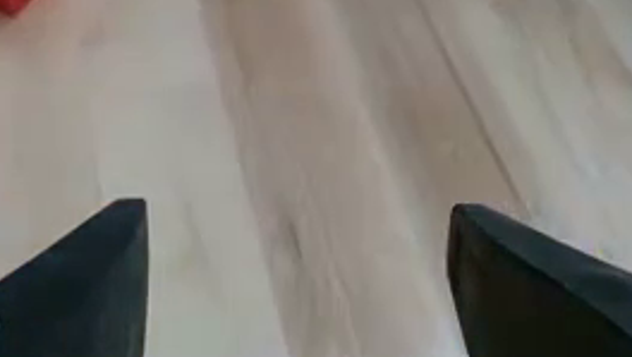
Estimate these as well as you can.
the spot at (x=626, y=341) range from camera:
3 inches
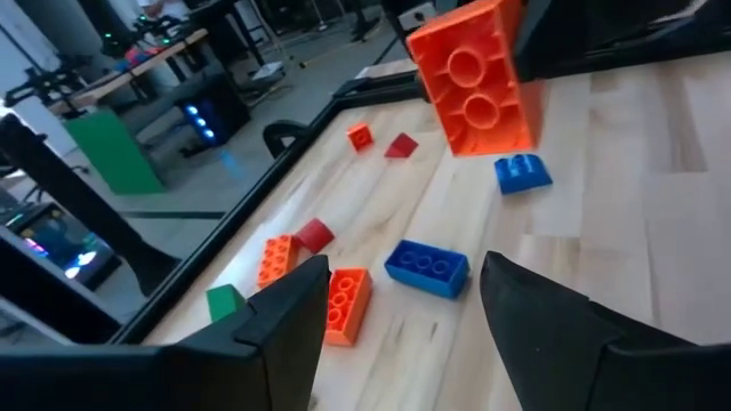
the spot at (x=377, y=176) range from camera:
19 inches
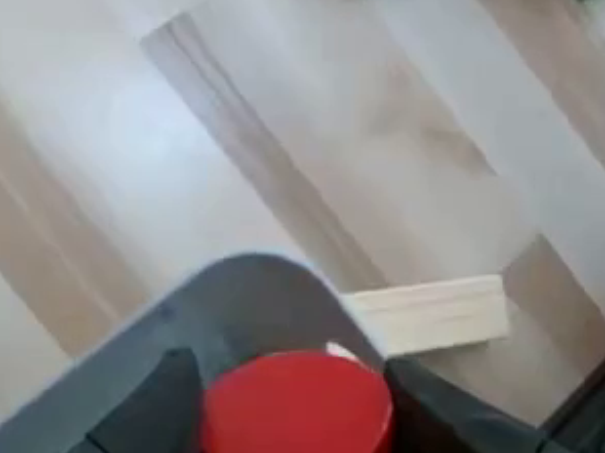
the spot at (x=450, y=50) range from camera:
11 inches
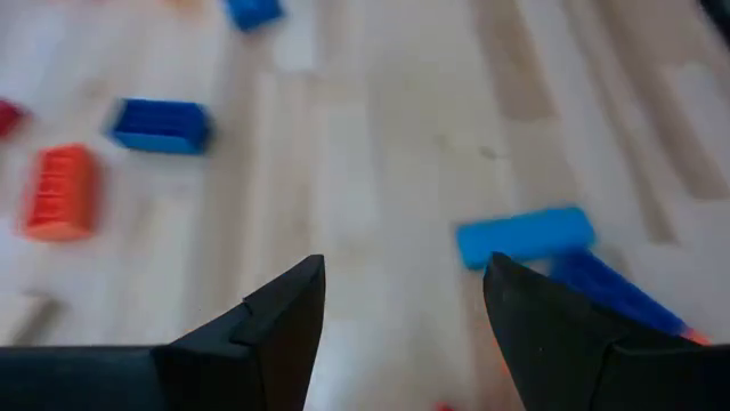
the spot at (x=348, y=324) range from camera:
8 inches
